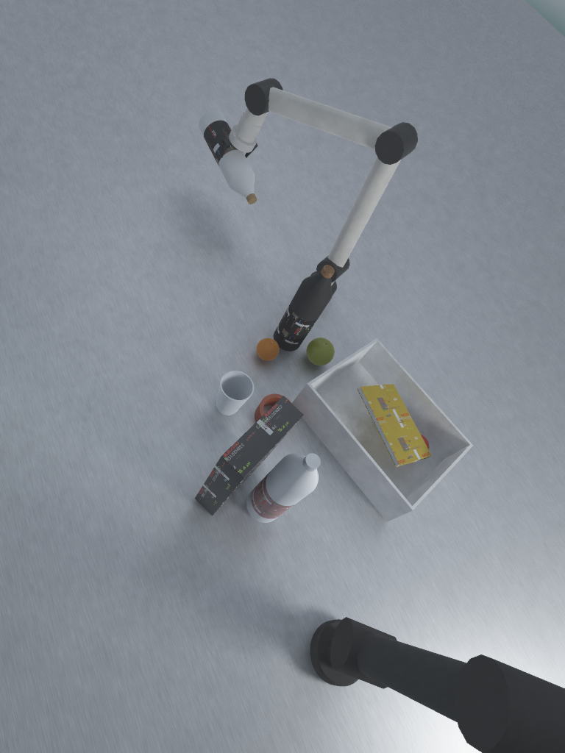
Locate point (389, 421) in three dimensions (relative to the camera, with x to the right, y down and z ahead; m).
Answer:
(0.283, 0.119, 1.200)

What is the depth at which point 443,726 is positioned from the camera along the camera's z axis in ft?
3.235

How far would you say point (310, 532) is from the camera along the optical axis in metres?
1.102

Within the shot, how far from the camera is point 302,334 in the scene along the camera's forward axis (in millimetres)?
1285

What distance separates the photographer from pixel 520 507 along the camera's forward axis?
4.440 feet

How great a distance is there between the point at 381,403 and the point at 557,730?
2.632 feet

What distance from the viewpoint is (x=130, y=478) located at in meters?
1.026

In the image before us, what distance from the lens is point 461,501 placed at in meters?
1.292

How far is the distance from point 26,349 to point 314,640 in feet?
3.071

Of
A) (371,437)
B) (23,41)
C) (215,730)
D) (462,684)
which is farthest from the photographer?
(23,41)

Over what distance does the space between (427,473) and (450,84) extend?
2.638 meters

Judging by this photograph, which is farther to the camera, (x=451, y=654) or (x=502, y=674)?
(x=451, y=654)

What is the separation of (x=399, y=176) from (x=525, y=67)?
2.422m

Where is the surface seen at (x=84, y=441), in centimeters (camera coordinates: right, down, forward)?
(-45.0, 14.8, 103.2)

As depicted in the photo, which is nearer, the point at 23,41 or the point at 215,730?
the point at 215,730

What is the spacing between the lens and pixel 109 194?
1.428m

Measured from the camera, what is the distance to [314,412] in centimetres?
120.3
